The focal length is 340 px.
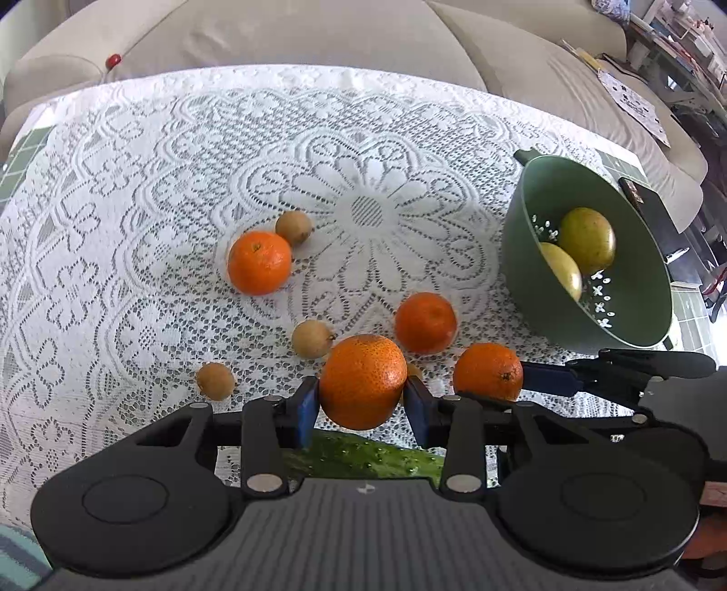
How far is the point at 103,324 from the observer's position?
20.7 centimetres

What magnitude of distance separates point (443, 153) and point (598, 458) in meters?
0.360

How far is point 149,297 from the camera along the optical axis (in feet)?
0.735

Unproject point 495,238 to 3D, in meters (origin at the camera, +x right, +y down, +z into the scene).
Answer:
(0.127, -0.064, 0.310)

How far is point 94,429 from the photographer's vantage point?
17.5 centimetres

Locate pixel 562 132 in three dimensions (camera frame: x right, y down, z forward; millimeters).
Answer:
(342, -297, 461)

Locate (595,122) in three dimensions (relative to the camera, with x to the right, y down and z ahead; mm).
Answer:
(523, -413, 557)

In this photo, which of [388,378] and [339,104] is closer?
[388,378]

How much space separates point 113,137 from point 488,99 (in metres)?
0.540

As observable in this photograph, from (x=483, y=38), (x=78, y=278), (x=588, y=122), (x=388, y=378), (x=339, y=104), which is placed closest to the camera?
(x=388, y=378)

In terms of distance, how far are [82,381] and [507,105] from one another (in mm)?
646

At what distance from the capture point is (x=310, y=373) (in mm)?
226

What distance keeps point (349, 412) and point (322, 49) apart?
55.0 centimetres

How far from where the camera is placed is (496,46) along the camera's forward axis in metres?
0.594

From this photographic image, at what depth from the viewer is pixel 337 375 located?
0.440 feet

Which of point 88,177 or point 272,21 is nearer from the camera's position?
point 88,177

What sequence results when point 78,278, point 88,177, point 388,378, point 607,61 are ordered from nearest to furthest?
point 388,378, point 78,278, point 88,177, point 607,61

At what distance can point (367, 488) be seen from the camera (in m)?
0.061

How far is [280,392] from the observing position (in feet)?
0.713

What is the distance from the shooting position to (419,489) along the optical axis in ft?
0.198

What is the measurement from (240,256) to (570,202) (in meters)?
0.321

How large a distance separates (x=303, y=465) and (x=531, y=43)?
3.605 ft

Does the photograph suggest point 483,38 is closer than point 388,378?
No
